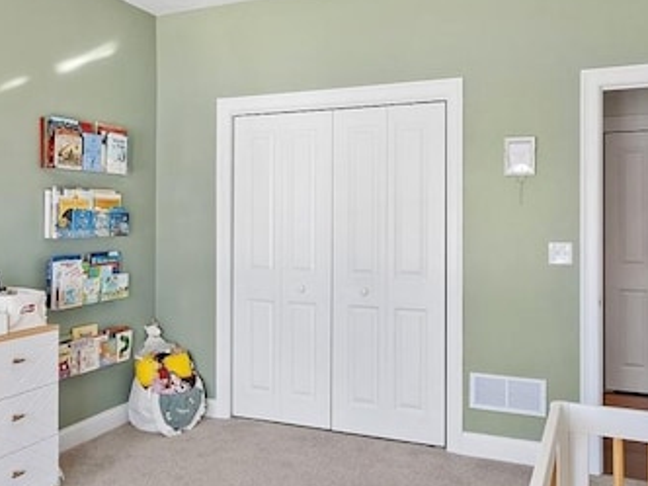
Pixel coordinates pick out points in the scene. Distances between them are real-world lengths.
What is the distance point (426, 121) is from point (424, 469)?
5.81ft

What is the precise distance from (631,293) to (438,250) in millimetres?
2049

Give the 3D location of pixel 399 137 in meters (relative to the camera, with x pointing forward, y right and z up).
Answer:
(3.51, 0.41, 0.58)

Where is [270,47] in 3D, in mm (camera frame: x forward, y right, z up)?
(3749, -322, 1165)

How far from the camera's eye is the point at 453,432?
11.4ft

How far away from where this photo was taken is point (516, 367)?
333 cm

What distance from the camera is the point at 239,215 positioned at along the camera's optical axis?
12.8 feet

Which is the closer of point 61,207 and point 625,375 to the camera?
point 61,207

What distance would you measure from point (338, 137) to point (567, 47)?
4.16 feet

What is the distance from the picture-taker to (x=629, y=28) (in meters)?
3.05

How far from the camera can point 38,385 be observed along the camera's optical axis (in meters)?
2.66

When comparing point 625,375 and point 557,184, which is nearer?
point 557,184

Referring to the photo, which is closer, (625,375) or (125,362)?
(125,362)

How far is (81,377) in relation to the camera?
3521 millimetres

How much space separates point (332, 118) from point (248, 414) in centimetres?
185

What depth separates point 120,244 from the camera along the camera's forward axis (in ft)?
12.3

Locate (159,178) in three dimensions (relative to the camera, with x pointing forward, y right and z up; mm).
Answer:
(4050, -1057, 416)

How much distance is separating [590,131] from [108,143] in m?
2.55

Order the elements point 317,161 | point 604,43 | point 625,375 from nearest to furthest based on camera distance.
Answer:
point 604,43
point 317,161
point 625,375

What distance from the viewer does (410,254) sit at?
3.53 metres

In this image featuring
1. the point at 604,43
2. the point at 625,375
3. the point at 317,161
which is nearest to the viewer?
the point at 604,43

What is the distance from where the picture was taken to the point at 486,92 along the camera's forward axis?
3.31 metres

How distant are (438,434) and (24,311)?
7.14 feet
